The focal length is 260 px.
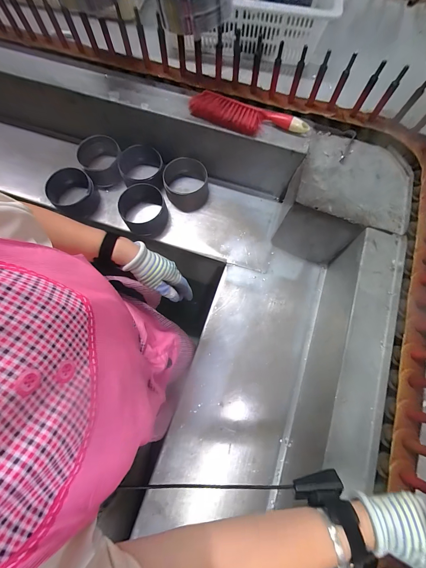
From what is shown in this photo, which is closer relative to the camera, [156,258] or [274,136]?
[156,258]

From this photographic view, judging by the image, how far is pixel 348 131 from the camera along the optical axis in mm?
655

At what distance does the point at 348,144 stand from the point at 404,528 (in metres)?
0.748

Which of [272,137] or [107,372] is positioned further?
[272,137]

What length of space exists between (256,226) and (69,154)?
2.389 feet

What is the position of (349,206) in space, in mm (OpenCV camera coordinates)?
(327, -187, 614)

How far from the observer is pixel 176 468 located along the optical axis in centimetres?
61.8

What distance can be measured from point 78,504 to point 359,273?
0.592 meters

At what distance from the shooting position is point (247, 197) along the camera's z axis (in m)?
0.836

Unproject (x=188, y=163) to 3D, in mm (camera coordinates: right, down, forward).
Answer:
(-78, -385, 818)

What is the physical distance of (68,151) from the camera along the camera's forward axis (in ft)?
3.022

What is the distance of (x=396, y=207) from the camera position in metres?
0.620

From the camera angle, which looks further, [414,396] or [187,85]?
[187,85]

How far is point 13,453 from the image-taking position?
0.155 metres

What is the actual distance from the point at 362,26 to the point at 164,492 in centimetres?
136.0

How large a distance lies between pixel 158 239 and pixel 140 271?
0.367 metres

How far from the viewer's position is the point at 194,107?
67.2 centimetres

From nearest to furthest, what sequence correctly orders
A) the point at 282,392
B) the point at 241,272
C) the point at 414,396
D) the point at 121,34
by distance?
the point at 414,396 → the point at 282,392 → the point at 241,272 → the point at 121,34

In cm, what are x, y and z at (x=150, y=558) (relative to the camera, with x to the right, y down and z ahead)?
(-5.9, 25.9, 24.1)

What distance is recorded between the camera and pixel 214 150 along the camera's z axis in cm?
78.1

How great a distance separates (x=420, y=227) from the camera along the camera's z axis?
1.913ft

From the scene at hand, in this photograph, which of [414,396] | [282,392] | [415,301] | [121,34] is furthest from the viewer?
[121,34]

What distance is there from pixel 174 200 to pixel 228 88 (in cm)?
33.0
